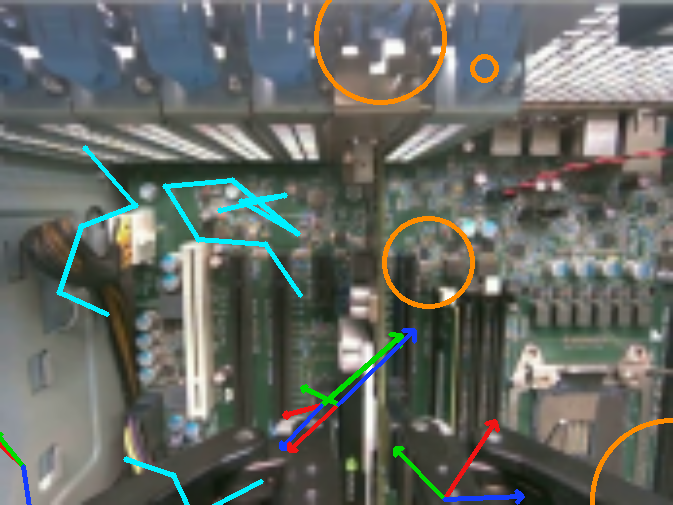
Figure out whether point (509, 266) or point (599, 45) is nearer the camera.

Point (599, 45), by the look of it.

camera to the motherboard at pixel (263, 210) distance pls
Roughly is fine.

20 cm.

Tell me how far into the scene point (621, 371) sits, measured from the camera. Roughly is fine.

21 cm from the camera.

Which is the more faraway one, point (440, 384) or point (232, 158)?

The farther one is point (440, 384).

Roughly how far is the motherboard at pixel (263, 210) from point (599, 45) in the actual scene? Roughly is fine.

approx 15 cm

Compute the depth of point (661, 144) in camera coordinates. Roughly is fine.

It's 17 cm away.

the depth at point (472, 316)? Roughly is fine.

The depth is 21 cm.

